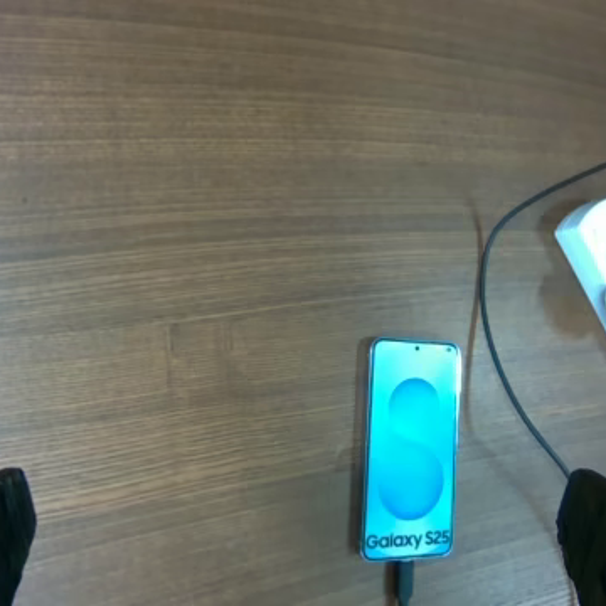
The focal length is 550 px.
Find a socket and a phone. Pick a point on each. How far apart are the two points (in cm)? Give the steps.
Socket: pixel (598, 238), depth ≈ 42.3 cm
Phone: pixel (414, 367), depth ≈ 37.1 cm
Difference across the image ≈ 18.1 cm
Depth difference = 42.3 - 37.1 = 5.2 cm
Total distance = sqrt(difference across the image^2 + depth difference^2) = sqrt(18.1^2 + 5.2^2) = 18.8 cm
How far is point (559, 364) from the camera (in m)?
0.43
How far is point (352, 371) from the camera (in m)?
0.37
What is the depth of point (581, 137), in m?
0.46
